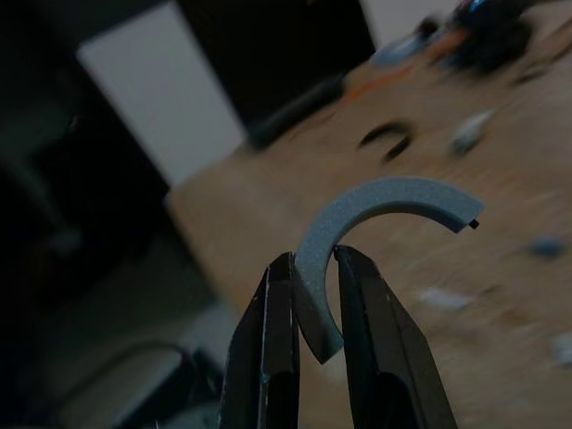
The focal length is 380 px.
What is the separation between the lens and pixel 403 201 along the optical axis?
10.9 cm

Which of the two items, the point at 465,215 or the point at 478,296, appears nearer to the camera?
the point at 465,215

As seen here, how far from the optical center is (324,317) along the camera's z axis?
0.098 metres

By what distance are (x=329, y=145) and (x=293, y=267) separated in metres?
0.438

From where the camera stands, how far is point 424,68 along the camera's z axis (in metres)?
0.629

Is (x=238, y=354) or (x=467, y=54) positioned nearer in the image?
(x=238, y=354)

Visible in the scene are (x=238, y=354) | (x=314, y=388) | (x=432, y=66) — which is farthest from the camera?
(x=432, y=66)

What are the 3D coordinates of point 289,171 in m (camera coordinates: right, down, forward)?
(0.005, -0.057, 0.499)

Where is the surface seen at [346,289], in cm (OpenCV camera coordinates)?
(1.5, 1.9, 9.4)

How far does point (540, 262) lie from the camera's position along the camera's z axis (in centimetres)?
21.6

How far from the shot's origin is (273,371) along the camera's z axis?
0.067m

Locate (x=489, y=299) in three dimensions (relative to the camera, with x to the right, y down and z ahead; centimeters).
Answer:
(11.3, 4.8, 20.9)

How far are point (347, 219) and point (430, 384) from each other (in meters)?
0.053

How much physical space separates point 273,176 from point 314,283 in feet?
1.362

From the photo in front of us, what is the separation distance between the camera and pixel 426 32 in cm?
69.1

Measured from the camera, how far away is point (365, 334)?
0.253 ft

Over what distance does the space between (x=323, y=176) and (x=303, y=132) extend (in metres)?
0.206

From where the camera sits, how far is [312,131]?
24.25 inches

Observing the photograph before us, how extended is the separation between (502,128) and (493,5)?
188mm

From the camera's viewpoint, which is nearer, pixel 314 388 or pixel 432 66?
pixel 314 388

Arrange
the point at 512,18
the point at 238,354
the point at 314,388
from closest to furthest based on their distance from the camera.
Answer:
1. the point at 238,354
2. the point at 314,388
3. the point at 512,18

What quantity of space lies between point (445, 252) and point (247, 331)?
20.8 centimetres

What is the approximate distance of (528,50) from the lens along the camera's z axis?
470 mm
